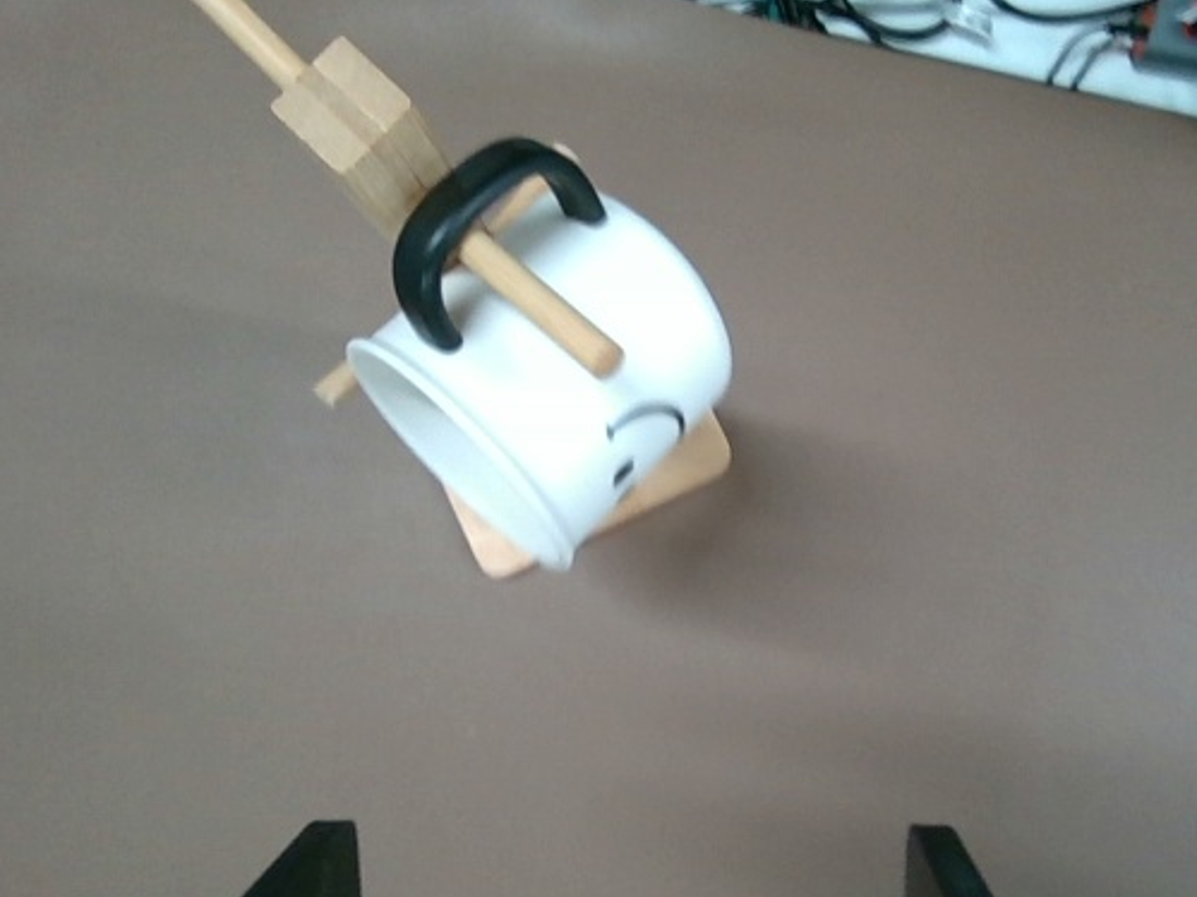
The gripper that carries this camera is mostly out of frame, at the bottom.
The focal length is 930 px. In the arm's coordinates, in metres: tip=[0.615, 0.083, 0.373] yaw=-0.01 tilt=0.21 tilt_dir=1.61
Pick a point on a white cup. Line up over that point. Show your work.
White cup: pixel (543, 442)
Going straight down, the gripper lands at: (684, 707)
Offset right in the image: about -0.032 m
Offset up in the image: about 0.098 m
Image right, in the arm's axes = (cos(yaw), sin(yaw)) = (cos(-0.01), sin(-0.01)) = (1.000, -0.010)
Image up, in the arm's axes = (-sin(yaw), cos(yaw)) = (0.010, 1.000)
Move = offset right * image right + offset up * image up = -0.032 * (1.000, -0.010) + 0.098 * (0.010, 1.000) = (-0.031, 0.098) m
New position = tip + move = (0.615, 0.083) + (-0.031, 0.098) = (0.584, 0.181) m
Distance to move = sqrt((-0.031)^2 + 0.098^2) = 0.103 m
Lined up to begin with (within 0.02 m)? 0.103 >= 0.02, so no
